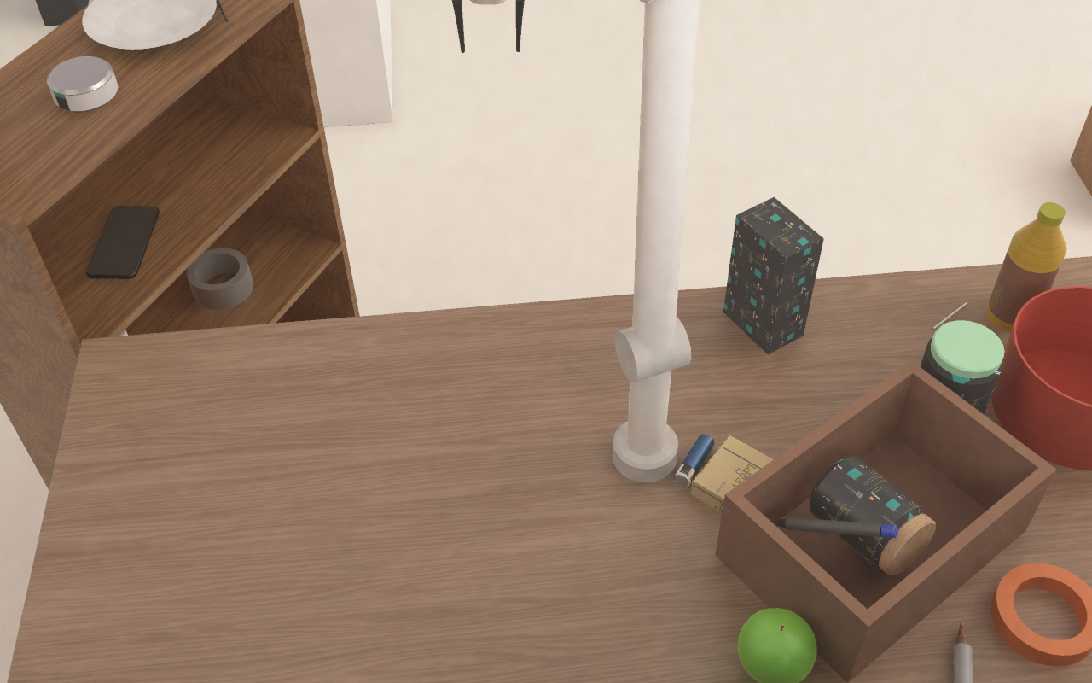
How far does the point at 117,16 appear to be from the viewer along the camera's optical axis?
1738 millimetres

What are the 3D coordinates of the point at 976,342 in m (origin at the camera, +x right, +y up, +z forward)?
(0.499, -0.001, 1.392)

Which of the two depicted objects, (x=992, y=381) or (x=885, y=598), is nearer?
(x=885, y=598)

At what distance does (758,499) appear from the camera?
131.0cm

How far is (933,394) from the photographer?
1.38 m

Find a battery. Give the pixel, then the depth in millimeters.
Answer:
[694, 460], 1430 millimeters

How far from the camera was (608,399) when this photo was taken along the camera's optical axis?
4.993 ft

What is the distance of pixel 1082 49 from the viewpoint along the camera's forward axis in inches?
134.67

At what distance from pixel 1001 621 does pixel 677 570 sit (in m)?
0.35

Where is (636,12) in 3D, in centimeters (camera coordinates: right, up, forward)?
(27.1, 98.2, 358.6)

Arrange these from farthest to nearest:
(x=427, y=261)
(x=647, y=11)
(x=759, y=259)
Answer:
(x=427, y=261) → (x=759, y=259) → (x=647, y=11)

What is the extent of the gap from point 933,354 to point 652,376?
345 millimetres

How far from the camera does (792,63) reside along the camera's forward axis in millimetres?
3399

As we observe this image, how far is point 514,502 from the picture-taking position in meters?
1.42

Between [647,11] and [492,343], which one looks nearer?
[647,11]

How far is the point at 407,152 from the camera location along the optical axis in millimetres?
3160

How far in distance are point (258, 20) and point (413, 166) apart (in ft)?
4.56

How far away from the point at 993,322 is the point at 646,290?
62.0cm
